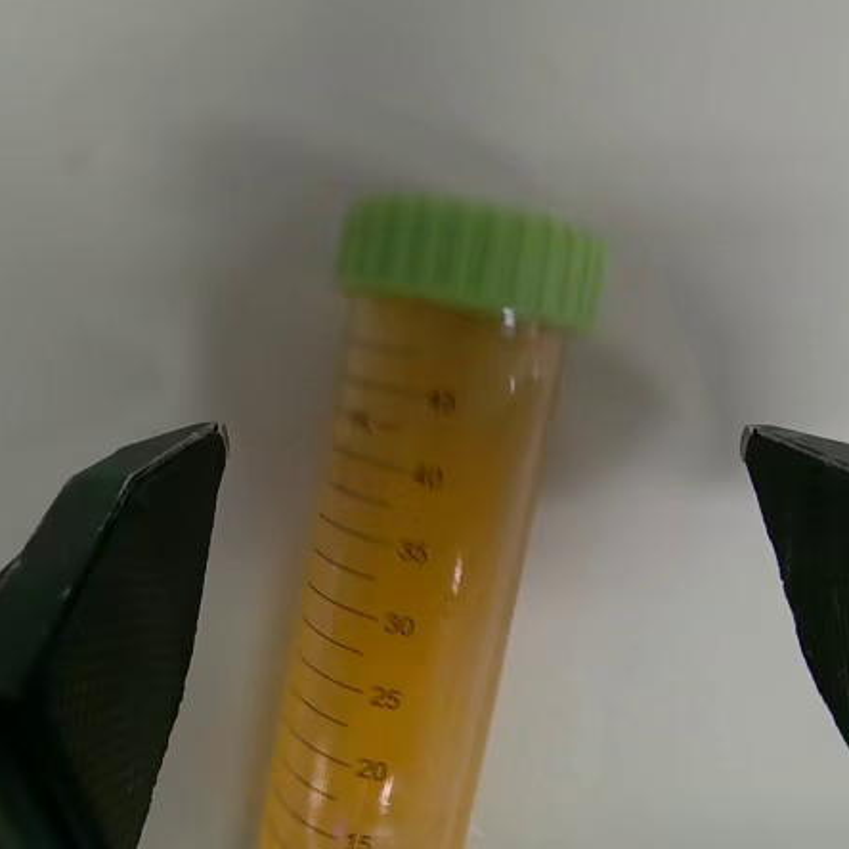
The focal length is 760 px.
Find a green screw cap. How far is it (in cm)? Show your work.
Location: (448, 251)
Opposite edges: (344, 236), (601, 278)
Apparent size = √((601 - 344)² + (278 - 236)²) = 260 px
Physical size ≈ 3.5 cm
Depth = focal length · physical size / apparent size = 760 · 3.5 / 260 = 10.2 cm
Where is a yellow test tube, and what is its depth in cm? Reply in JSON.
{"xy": [469, 293], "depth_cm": 9.5}
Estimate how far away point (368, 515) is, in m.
0.095
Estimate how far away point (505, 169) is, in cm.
11.7
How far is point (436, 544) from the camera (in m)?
0.094
